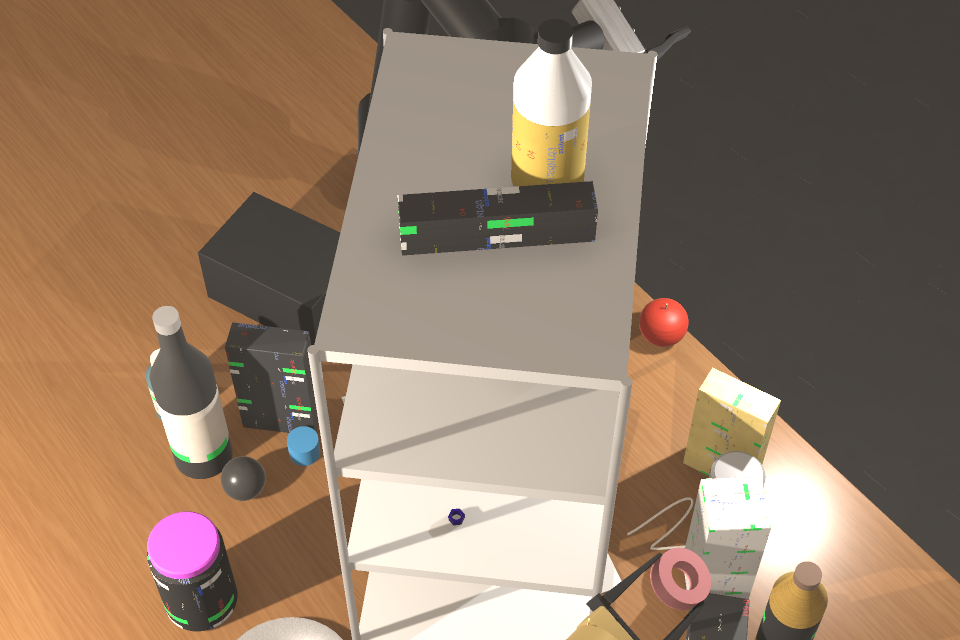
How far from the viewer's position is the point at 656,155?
3412 millimetres

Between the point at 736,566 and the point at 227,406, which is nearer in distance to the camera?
the point at 736,566

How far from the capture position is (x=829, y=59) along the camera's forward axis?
360.1 cm

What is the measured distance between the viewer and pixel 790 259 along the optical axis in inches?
127.19

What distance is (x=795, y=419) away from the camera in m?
2.985

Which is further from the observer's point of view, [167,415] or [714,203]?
[714,203]

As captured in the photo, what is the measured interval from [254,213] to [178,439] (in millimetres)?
371

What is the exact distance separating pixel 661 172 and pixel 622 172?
1964 millimetres

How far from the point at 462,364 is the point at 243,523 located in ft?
2.290

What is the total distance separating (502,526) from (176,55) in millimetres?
1125

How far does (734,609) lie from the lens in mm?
1772

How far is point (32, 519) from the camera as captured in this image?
1.911 meters

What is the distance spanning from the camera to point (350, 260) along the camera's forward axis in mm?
1380

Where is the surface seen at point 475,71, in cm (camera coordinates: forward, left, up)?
(152.8, 0.5, 25.3)

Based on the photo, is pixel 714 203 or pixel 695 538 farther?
pixel 714 203

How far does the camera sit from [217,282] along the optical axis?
207.8 cm

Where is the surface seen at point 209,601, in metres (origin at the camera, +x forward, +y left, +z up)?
(1.764, 0.318, -0.330)
